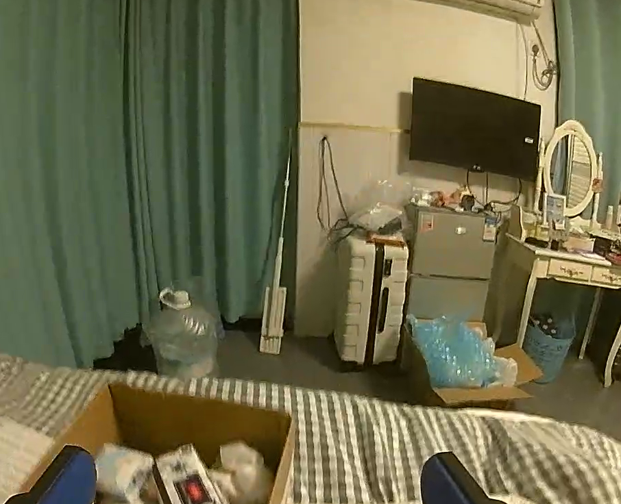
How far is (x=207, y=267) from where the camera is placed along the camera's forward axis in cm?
214.2

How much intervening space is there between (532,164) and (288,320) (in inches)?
59.87

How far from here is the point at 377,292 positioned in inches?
68.45

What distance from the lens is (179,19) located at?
1869 mm

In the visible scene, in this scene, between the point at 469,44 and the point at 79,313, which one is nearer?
the point at 79,313

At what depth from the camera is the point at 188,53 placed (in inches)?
75.26

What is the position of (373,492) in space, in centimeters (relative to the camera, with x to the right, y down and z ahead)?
(7.5, 25.5, 39.9)

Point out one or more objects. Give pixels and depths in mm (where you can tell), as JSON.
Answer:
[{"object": "dressing table", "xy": [583, 278], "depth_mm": 1659}, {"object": "water jug", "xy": [182, 336]}, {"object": "grey striped blanket", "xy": [398, 429], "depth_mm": 515}, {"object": "suitcase", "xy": [371, 298], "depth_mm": 1741}]

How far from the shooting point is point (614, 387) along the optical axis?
173.1 centimetres

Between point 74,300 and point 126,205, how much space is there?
25.76 inches

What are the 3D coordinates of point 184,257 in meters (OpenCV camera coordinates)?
(-0.653, 0.017, 2.127)

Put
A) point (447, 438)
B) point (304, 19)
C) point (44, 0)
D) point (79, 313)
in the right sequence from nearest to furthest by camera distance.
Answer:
point (447, 438) → point (44, 0) → point (79, 313) → point (304, 19)

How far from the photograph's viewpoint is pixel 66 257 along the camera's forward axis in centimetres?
144.2

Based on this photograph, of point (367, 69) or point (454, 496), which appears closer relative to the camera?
point (454, 496)

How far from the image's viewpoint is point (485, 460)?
437 mm

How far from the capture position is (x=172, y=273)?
214.0cm

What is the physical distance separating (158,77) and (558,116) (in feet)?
6.68

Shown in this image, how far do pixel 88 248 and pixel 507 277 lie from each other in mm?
1922
